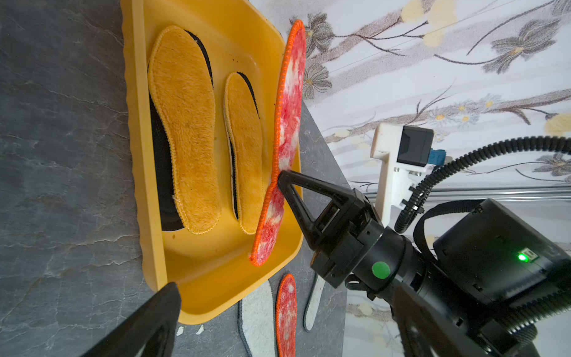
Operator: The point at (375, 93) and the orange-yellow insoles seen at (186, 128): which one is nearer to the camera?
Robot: orange-yellow insoles seen at (186, 128)
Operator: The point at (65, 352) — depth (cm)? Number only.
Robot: 17.3
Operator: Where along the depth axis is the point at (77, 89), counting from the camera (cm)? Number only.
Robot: 18.6
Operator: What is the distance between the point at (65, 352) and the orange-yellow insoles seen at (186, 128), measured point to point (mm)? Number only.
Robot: 207
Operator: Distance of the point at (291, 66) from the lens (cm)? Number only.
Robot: 19.0
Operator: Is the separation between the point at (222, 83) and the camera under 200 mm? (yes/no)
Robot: no
